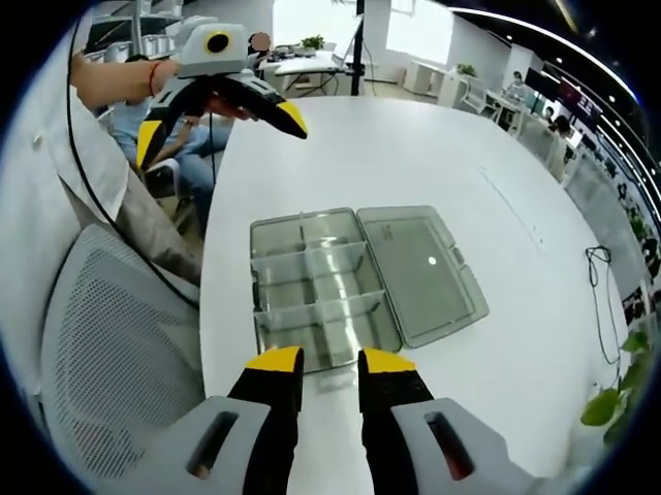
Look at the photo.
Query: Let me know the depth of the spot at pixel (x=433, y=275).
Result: The depth is 224 mm.
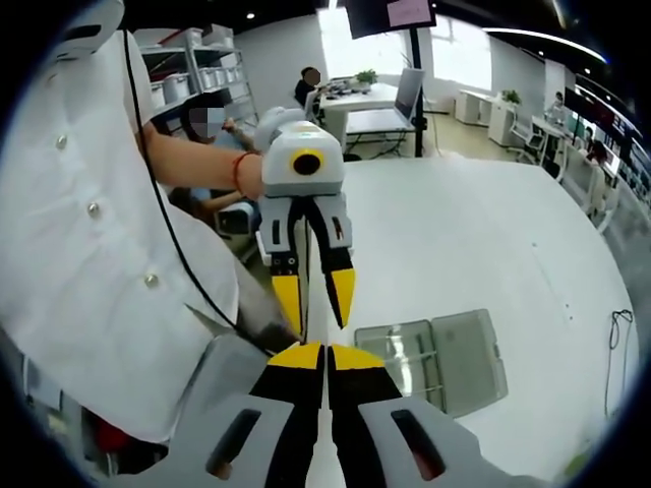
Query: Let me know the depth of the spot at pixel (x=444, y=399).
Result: The depth is 201 mm.
